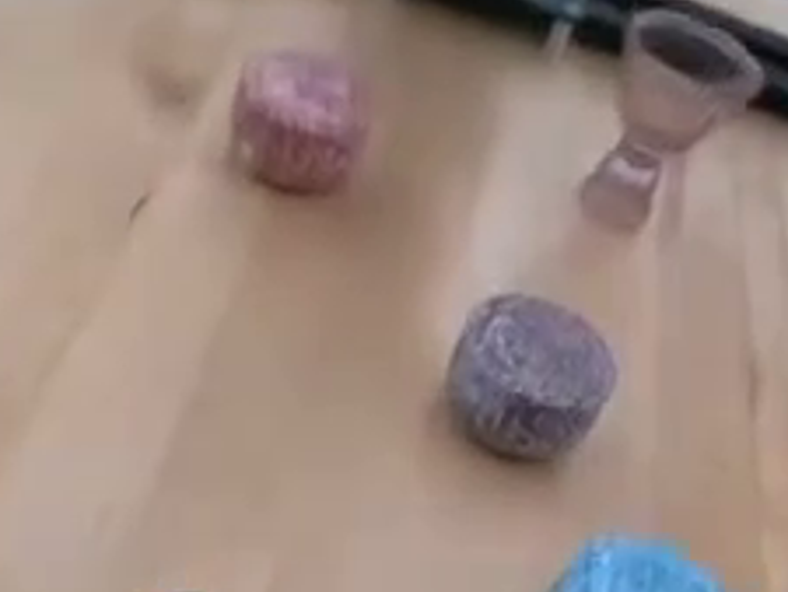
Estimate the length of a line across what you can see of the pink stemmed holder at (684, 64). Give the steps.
Actual span ≈ 9.7 cm
Edges: (645, 219), (704, 25)
Span in the image = sqrt((704 - 645)^2 + (219 - 25)^2) = 203 px
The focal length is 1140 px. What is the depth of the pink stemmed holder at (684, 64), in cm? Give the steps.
Depth = focal length * actual span / span in the image = 1140 * 9.7 / 203 = 54.5 cm
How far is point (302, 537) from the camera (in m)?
0.40
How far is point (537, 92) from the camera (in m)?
0.64
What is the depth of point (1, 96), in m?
0.50
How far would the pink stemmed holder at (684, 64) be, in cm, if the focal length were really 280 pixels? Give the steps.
Depth = focal length * actual span / span in the image = 280 * 9.7 / 203 = 13.4 cm
